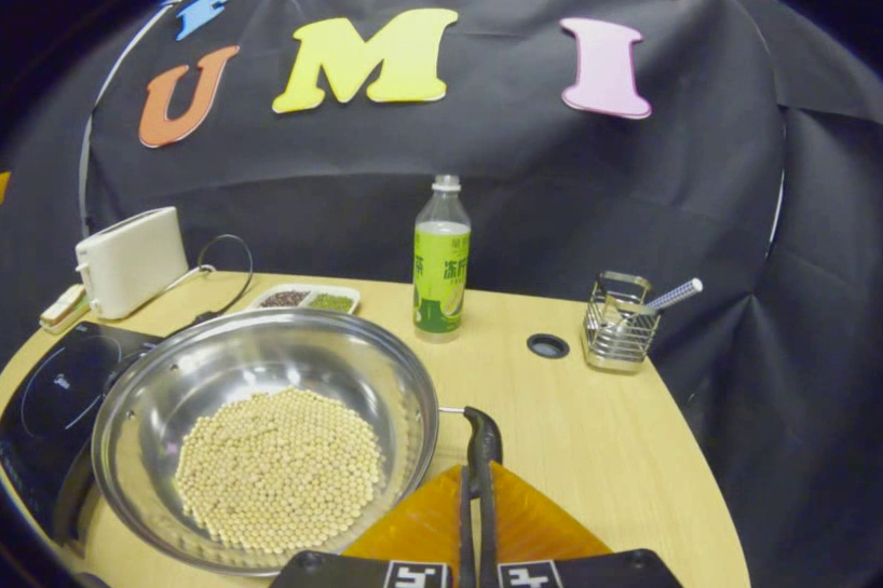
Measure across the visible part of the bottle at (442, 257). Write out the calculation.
Real span ≈ 5.8 cm
Endpoints: (413, 255), (466, 259)
Span in the image = √((466 - 413)² + (259 - 255)²) = 53 px
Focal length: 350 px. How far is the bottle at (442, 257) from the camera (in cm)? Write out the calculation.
Distance from the camera = focal length × real span / span in the image = 350 × 5.8 / 53 = 38.3 cm
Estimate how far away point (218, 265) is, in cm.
62.5
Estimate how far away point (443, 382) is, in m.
0.357
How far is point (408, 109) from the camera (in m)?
0.506
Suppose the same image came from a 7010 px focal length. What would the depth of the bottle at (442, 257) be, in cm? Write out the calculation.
Distance from the camera = focal length × real span / span in the image = 7010 × 5.8 / 53 = 767.1 cm
